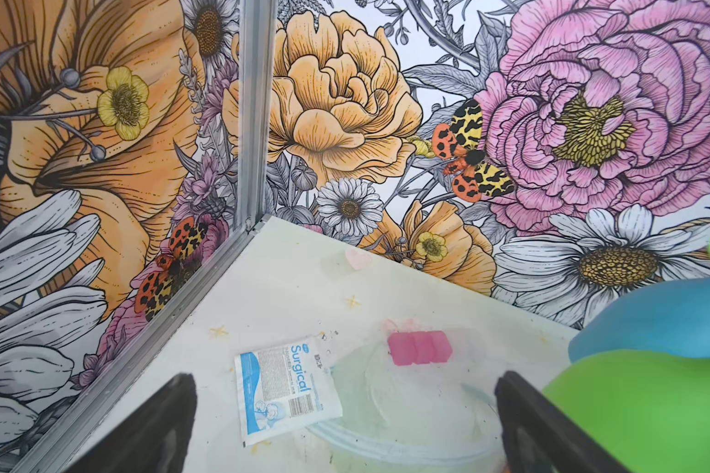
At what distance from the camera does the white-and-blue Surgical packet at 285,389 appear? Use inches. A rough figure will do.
About 15 in.

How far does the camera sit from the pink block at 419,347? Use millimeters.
About 438 mm.

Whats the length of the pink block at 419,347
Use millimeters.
About 91 mm.

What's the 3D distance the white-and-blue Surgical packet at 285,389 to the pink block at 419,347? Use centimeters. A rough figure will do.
About 19 cm.

